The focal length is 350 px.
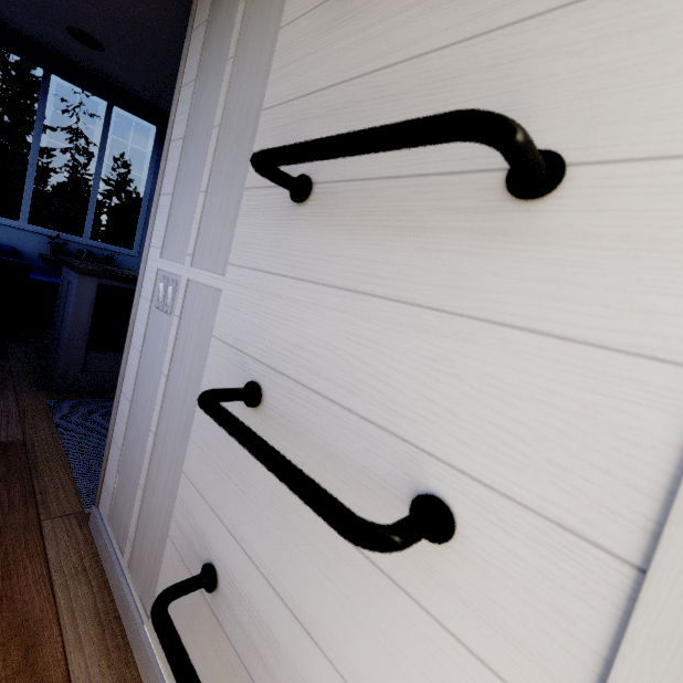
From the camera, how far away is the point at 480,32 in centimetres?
56

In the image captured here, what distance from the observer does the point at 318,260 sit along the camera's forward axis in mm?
773

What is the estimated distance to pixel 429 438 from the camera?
1.82ft

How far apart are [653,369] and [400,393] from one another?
328 millimetres

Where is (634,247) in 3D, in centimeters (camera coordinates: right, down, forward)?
(34, -11, 40)

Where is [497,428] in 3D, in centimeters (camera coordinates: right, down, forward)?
(22, 12, 49)

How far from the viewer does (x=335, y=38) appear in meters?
0.81

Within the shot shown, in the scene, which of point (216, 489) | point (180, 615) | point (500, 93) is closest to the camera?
point (500, 93)

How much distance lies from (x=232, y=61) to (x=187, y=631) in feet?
5.72

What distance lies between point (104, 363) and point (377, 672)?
11.0 feet

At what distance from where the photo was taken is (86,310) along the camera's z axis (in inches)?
115

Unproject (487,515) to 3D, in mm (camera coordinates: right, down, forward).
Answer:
(201, 239, 486)

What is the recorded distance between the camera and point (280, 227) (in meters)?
0.88

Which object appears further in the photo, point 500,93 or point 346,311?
point 346,311

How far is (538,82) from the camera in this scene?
49cm

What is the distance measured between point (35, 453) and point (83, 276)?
1.43 meters

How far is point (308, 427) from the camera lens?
29.3 inches

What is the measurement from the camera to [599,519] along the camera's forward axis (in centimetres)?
40

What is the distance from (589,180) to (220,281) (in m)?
0.92

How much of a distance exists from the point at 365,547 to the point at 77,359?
133 inches

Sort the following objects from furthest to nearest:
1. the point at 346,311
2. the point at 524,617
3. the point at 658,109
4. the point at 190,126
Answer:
the point at 190,126 > the point at 346,311 > the point at 524,617 > the point at 658,109

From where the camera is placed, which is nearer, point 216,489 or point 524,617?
point 524,617

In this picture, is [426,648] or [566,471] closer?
[566,471]
